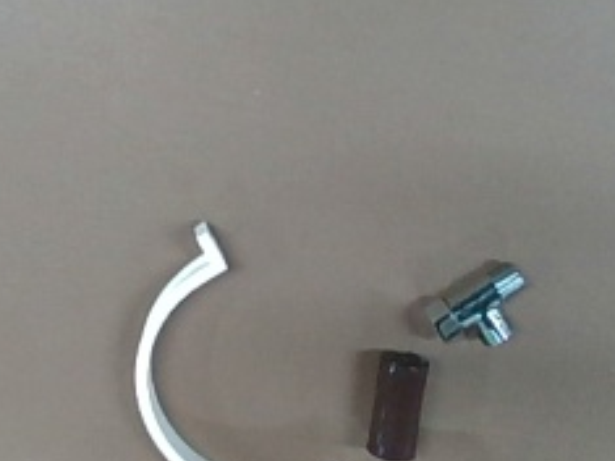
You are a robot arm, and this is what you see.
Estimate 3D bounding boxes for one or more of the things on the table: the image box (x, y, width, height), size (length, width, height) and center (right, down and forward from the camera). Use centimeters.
1. dark brown cylinder: [366, 351, 63, 110], [6.2, 2.9, 2.4], [5.2, 10.3, 62.3] cm

